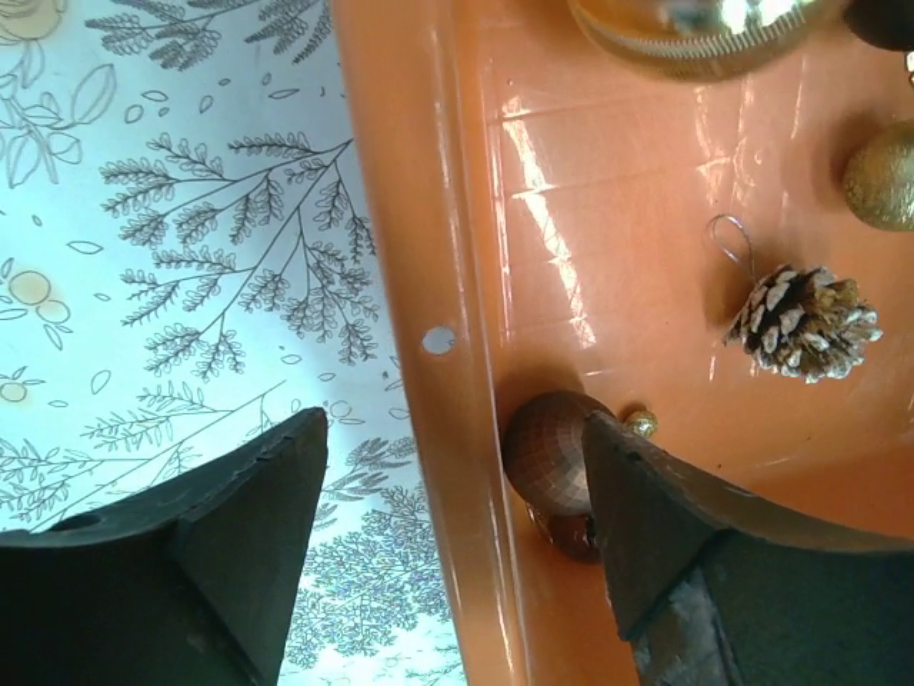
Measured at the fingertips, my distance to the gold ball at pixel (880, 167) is 17.6 centimetres.
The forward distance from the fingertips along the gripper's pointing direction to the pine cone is 5.8 centimetres.
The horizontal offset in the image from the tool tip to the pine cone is 13.0 centimetres to the right.
